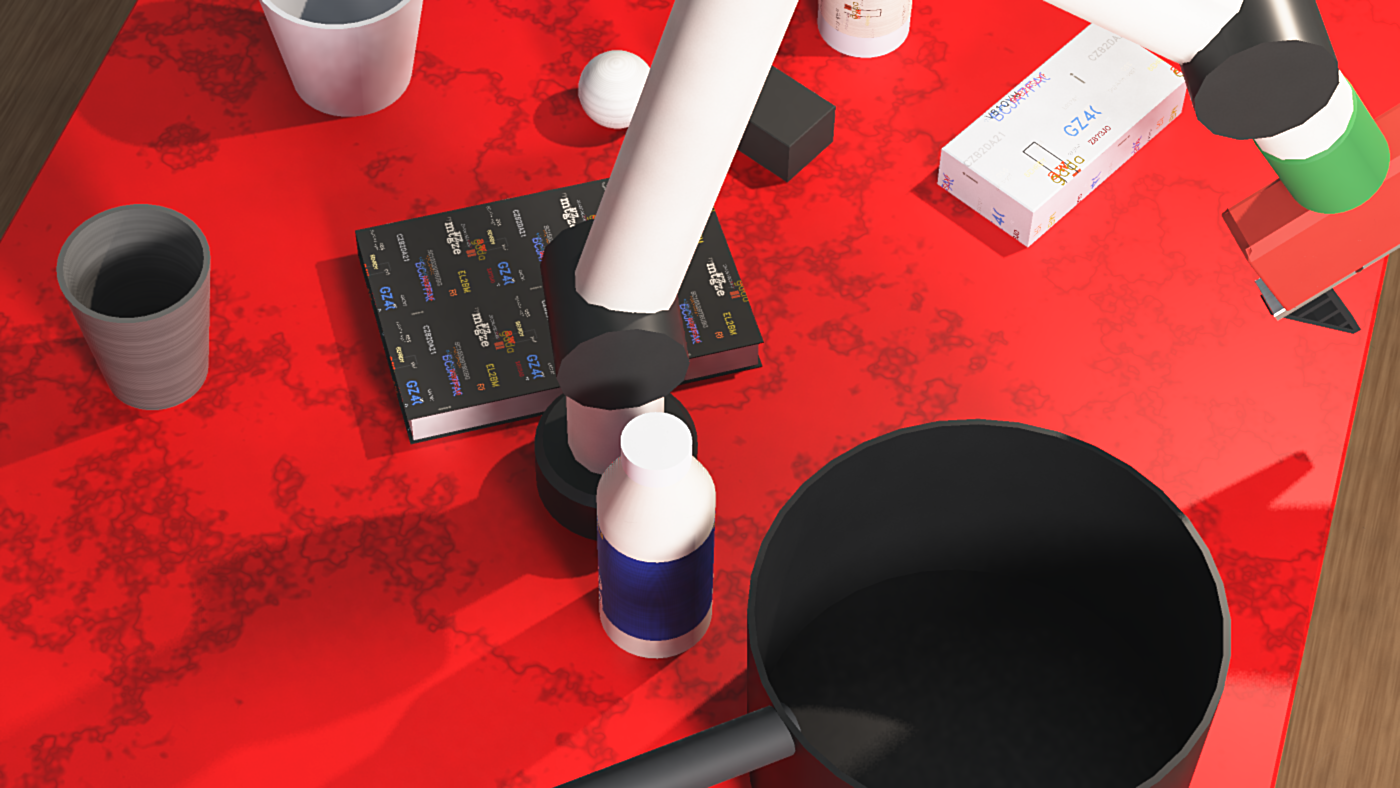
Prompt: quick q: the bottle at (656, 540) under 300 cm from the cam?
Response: yes

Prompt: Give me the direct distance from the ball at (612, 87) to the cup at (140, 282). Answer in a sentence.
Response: It comes to 26 cm.

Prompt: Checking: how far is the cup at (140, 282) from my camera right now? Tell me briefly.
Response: Maybe 144 cm.

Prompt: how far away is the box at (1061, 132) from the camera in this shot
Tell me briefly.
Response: 151 cm.

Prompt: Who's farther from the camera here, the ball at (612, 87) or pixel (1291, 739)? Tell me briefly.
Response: Pixel (1291, 739), I'd say.

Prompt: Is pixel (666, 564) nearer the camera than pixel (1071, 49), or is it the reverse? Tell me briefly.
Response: Going with pixel (666, 564).

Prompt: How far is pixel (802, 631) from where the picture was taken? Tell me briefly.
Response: Somewhere near 137 cm.

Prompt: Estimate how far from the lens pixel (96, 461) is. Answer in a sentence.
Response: Its depth is about 142 cm.

